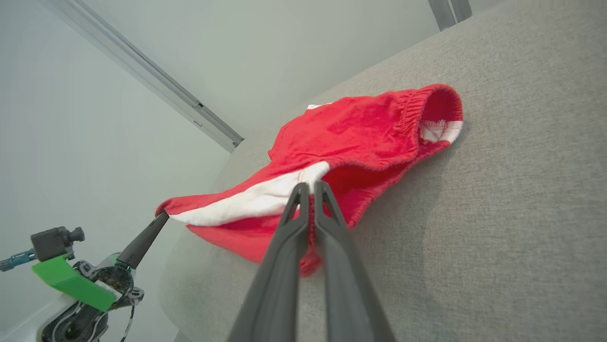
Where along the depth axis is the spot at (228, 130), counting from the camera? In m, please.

1.199 metres.

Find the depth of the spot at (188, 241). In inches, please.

18.6 inches.

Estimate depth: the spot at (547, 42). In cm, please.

It's roughly 19.6 centimetres from the lens.

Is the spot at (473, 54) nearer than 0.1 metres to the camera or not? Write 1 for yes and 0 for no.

0

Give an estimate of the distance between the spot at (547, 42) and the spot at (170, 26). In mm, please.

Roughly 1021 millimetres.

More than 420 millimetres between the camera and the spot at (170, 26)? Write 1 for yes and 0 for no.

1

